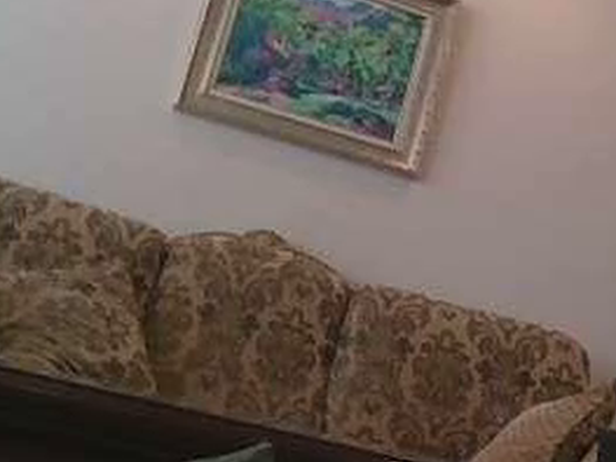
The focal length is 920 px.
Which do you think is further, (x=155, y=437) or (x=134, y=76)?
(x=134, y=76)

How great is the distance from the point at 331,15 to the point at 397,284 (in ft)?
2.99

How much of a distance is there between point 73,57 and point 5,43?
19.7 centimetres

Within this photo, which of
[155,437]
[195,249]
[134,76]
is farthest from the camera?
[134,76]

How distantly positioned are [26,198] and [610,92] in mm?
1925

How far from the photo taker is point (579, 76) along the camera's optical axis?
10.262ft

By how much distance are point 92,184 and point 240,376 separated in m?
0.80

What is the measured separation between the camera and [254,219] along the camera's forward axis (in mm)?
2923

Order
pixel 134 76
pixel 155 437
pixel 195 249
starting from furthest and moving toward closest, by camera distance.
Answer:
1. pixel 134 76
2. pixel 195 249
3. pixel 155 437

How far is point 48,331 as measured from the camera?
7.312 feet

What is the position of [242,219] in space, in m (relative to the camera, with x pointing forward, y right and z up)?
(2.920, -0.194, 0.035)

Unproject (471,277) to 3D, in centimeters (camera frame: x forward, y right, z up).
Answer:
(296.0, 53.8, -15.4)

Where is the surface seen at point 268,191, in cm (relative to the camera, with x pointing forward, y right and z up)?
(294.3, -11.6, 12.4)

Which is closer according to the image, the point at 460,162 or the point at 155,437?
the point at 155,437

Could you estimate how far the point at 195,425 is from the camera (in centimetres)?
74.6

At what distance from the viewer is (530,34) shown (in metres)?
3.13

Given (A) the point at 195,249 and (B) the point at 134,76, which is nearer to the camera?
(A) the point at 195,249

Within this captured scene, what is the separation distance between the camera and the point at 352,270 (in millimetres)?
2925

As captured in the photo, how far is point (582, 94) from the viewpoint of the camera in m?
3.11

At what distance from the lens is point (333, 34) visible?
3.04 metres

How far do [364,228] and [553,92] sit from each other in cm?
83.1

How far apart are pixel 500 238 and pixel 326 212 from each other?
579 mm

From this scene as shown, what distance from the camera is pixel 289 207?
2.94 m
